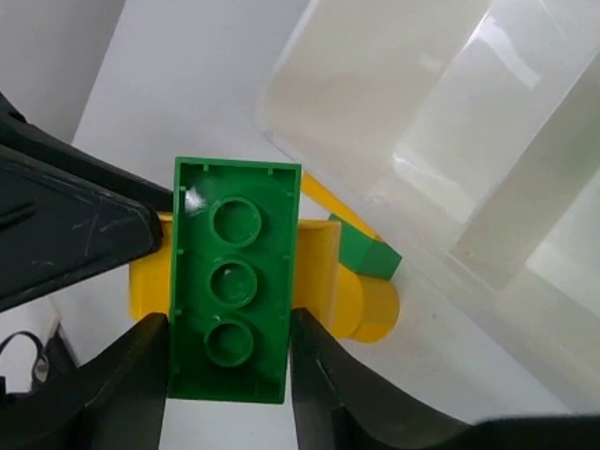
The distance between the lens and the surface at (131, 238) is 143mm.
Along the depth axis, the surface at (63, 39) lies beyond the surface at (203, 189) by 497mm.
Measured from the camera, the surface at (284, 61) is 246mm away.
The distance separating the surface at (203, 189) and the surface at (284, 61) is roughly 126mm.
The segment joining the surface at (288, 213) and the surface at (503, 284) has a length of 133mm.
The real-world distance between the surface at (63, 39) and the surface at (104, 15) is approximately 58mm.
